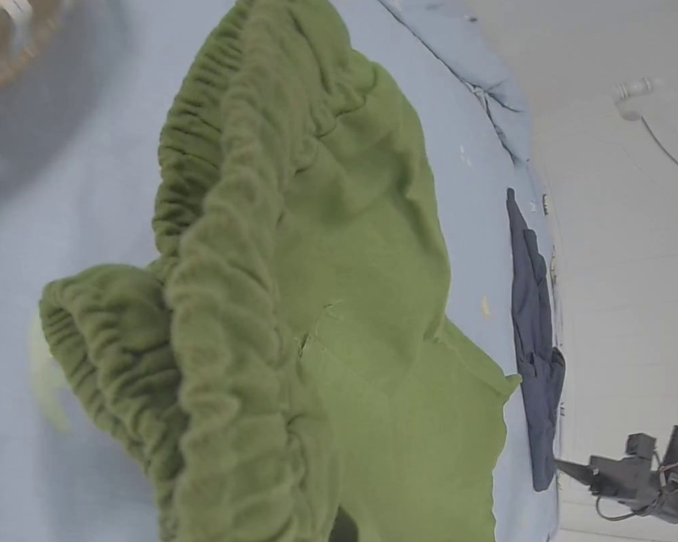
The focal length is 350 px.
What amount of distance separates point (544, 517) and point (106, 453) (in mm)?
1009

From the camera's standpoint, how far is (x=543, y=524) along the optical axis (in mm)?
697

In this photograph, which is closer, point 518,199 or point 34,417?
point 34,417

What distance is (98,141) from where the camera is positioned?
0.147 meters

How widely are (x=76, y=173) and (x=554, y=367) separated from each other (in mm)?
811

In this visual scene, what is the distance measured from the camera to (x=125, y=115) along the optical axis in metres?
0.162

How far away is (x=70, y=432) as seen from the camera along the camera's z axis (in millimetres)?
102

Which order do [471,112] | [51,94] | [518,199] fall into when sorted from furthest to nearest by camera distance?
[518,199] > [471,112] > [51,94]

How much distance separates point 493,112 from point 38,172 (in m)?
0.972

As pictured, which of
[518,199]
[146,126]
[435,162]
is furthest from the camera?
[518,199]

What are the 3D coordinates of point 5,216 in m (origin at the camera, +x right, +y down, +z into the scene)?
(-0.134, -0.033, 0.106)

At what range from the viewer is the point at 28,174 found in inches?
4.62

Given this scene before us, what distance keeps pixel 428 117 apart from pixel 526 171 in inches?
29.00

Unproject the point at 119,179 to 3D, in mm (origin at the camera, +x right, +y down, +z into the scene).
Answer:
(-102, -51, 151)

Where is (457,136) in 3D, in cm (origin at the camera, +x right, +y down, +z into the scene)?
(19.5, -22.0, 58.1)

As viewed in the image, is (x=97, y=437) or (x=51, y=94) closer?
(x=97, y=437)

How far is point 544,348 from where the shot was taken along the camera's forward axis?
2.281ft

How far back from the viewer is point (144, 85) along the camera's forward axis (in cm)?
17.6

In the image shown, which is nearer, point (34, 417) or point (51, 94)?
point (34, 417)

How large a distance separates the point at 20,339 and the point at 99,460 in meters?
0.062

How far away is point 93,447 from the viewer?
10.7cm

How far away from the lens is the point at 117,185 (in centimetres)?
14.9

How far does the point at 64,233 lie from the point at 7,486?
11.2 centimetres
